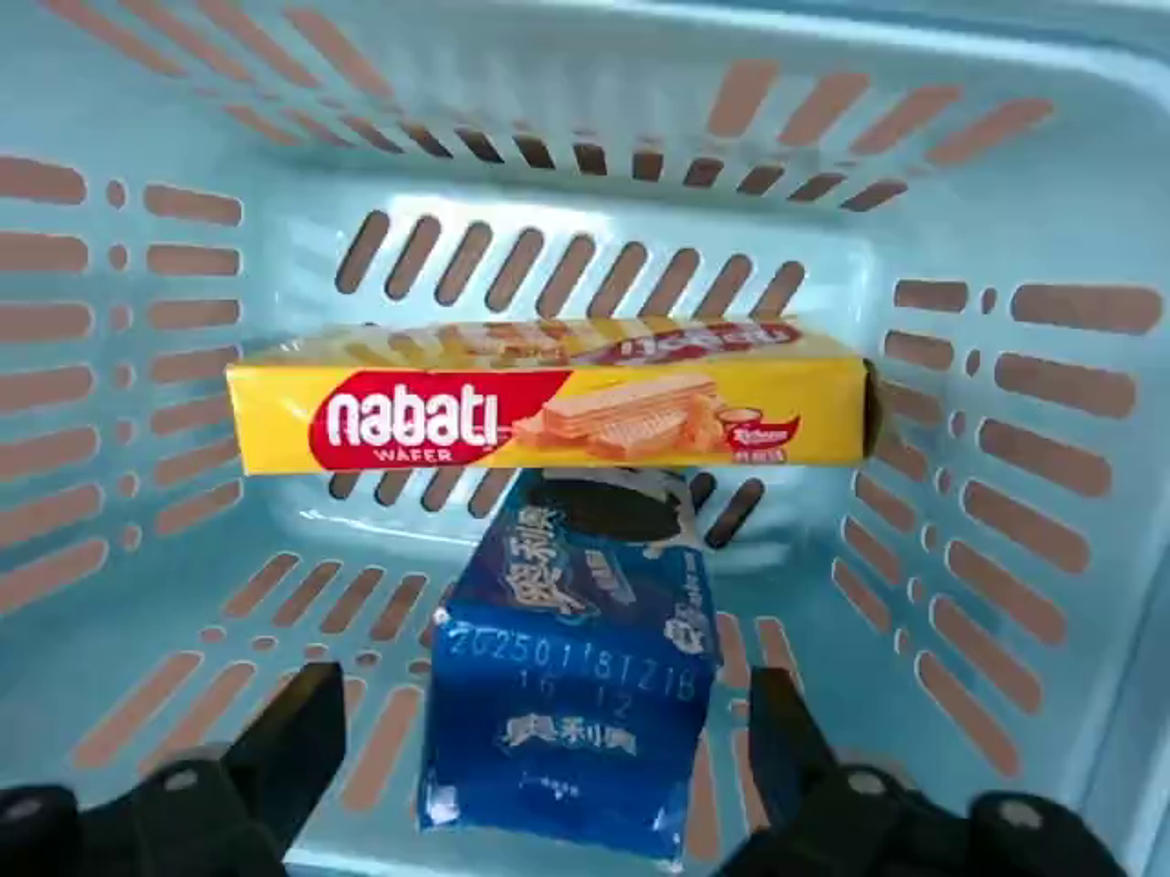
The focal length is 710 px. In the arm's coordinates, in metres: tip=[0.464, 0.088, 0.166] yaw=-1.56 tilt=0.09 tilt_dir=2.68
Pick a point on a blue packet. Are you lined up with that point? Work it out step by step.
Blue packet: pixel (571, 706)
Where the gripper would land: (550, 678)
Gap right in the picture ≈ 0.005 m
Gap up in the picture ≈ -0.001 m
Picture right, in the arm's axes = (cos(yaw), sin(yaw)) = (cos(-1.56), sin(-1.56)) = (0.011, -1.000)
Picture up, in the arm's axes = (-sin(yaw), cos(yaw)) = (1.000, 0.011)
Move = gap right × picture right + gap up × picture up = 0.005 × (0.011, -1.000) + (-0.001) × (1.000, 0.011) = (-0.001, -0.005) m
Target = tip + move = (0.464, 0.088) + (-0.001, -0.005) = (0.463, 0.083) m
Distance to move = √((-0.001)² + (-0.005)²) = 0.005 m
Lined up (within 0.02 m)? 0.005 < 0.02, so yes
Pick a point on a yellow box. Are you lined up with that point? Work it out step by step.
Yellow box: pixel (549, 417)
Where the gripper would land: (550, 678)
Gap right in the picture ≈ -0.007 m
Gap up in the picture ≈ 0.048 m
Picture right, in the arm's axes = (cos(yaw), sin(yaw)) = (cos(-1.56), sin(-1.56)) = (0.011, -1.000)
Picture up, in the arm's axes = (-sin(yaw), cos(yaw)) = (1.000, 0.011)
Move = gap right × picture right + gap up × picture up = -0.007 × (0.011, -1.000) + 0.048 × (1.000, 0.011) = (0.048, 0.008) m
Target = tip + move = (0.464, 0.088) + (0.048, 0.008) = (0.512, 0.096) m
Distance to move = √(0.048² + 0.008²) = 0.049 m
Lined up (within 0.02 m)? 0.049 ≥ 0.02, so no
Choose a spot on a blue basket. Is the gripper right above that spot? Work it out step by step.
Blue basket: pixel (988, 455)
Where the gripper would land: (550, 678)
Gap right in the picture ≈ 0.120 m
Gap up in the picture ≈ 0.037 m
Picture right, in the arm's axes = (cos(yaw), sin(yaw)) = (cos(-1.56), sin(-1.56)) = (0.011, -1.000)
Picture up, in the arm's axes = (-sin(yaw), cos(yaw)) = (1.000, 0.011)
Move = gap right × picture right + gap up × picture up = 0.120 × (0.011, -1.000) + 0.037 × (1.000, 0.011) = (0.038, -0.120) m
Target = tip + move = (0.464, 0.088) + (0.038, -0.120) = (0.502, -0.032) m
Distance to move = √(0.038² + (-0.120)²) = 0.126 m
Lined up (within 0.02 m)? 0.126 ≥ 0.02, so no
